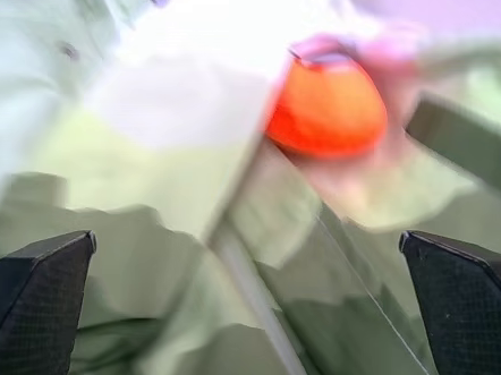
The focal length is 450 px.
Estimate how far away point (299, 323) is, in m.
0.162
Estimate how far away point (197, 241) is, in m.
0.180
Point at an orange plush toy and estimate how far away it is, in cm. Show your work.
Location: (331, 116)
Opposite edges: (279, 94), (385, 124)
Size in the image = sqrt((385 - 279)^2 + (124 - 94)^2) = 110 px
Physical size: about 5.1 cm
Depth = focal length * physical size / size in the image = 450 * 5.1 / 110 = 20.9 cm
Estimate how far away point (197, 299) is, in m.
0.165
